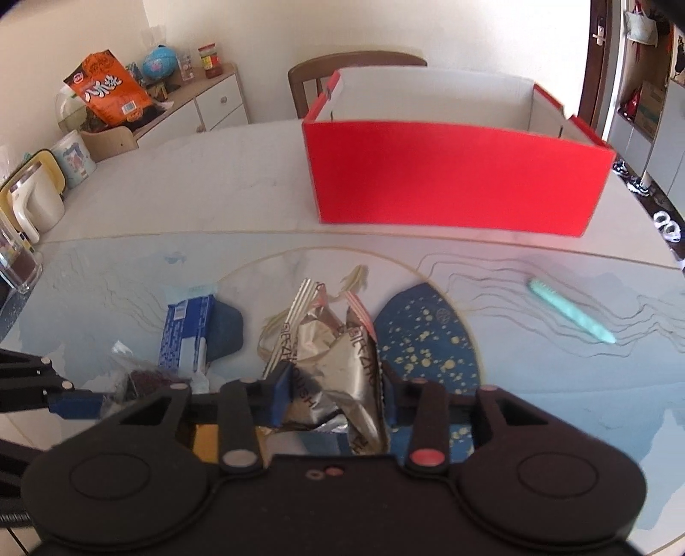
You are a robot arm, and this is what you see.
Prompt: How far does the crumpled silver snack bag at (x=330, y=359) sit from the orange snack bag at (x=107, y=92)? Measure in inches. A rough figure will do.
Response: Best guess: 33 inches.

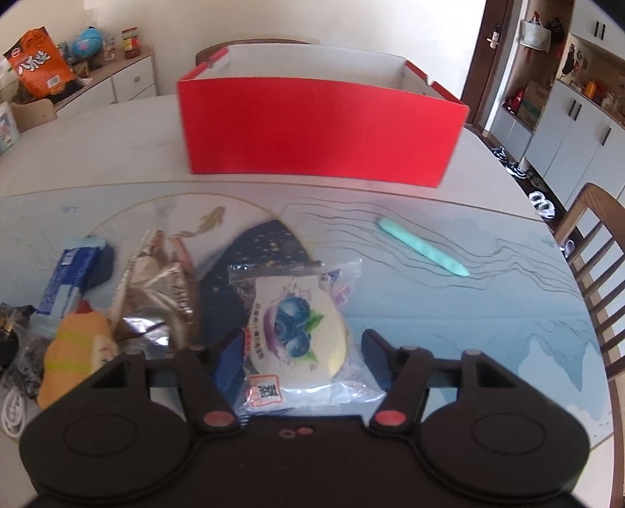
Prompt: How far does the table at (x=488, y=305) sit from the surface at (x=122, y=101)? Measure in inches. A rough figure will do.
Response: Best guess: 45 inches.

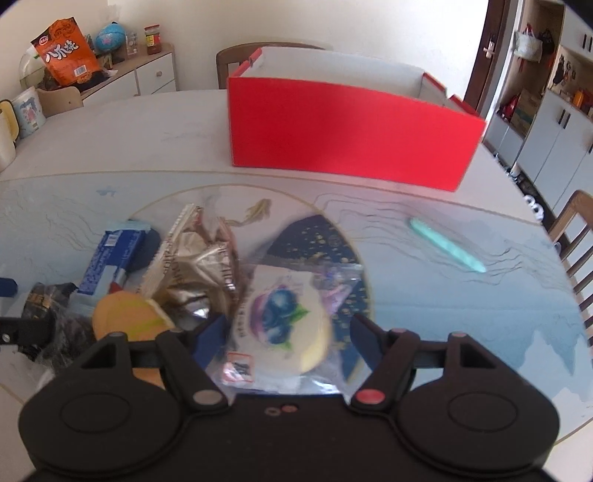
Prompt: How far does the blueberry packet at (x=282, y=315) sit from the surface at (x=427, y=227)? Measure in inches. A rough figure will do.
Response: Best guess: 8 inches.

